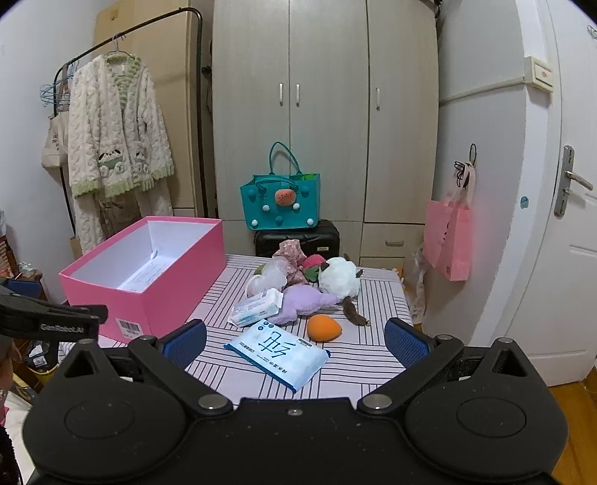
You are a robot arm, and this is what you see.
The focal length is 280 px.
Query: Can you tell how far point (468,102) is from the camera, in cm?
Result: 79.7 centimeters or so.
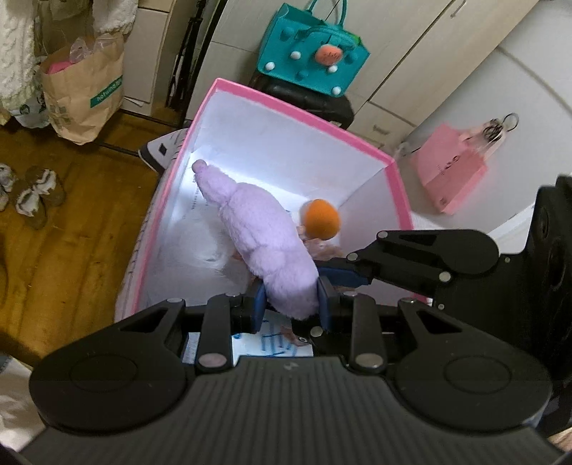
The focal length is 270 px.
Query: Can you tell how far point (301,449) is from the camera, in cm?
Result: 3.2 centimeters or so.
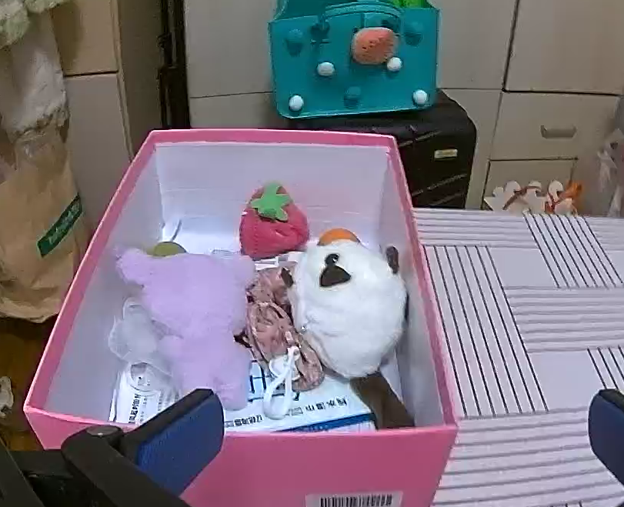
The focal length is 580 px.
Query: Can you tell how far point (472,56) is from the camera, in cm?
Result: 114.6 centimeters or so.
